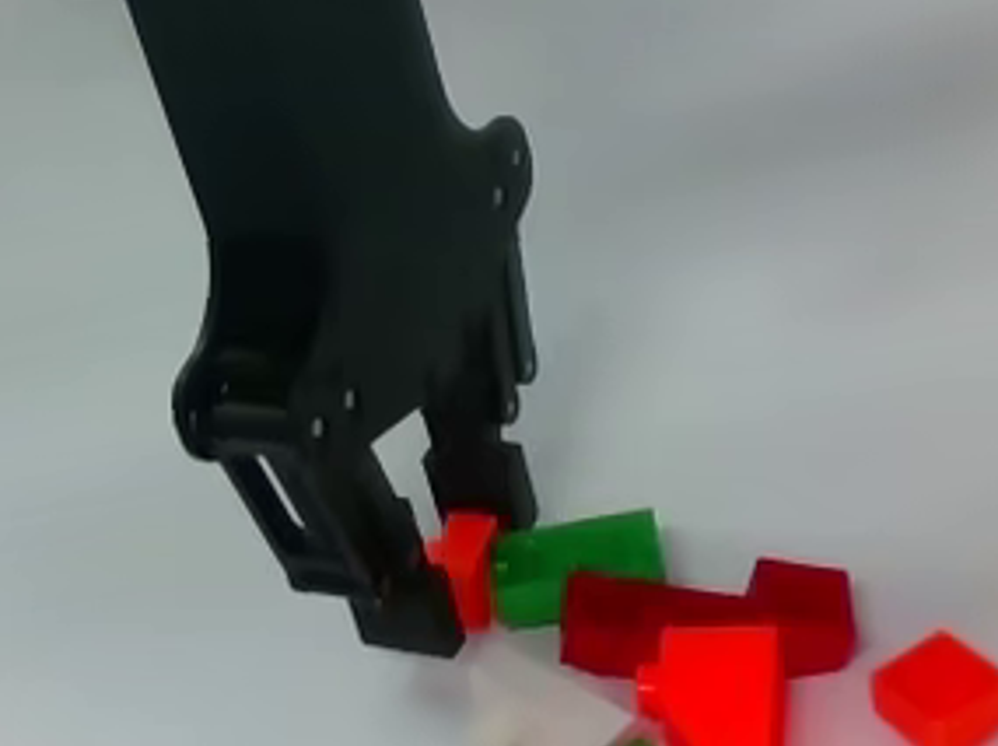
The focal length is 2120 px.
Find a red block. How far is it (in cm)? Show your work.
Pixel: (943, 695)
Edge pixels: (910, 736), (979, 653)
Size in pixels = √((979 − 910)² + (736 − 653)²) = 108 px
True size ≈ 1.8 cm
Depth = focal length × true size / size in pixels = 2120 × 1.8 / 108 = 35.3 cm
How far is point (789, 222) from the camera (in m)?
0.462
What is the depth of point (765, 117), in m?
0.495
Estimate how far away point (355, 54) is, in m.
0.314
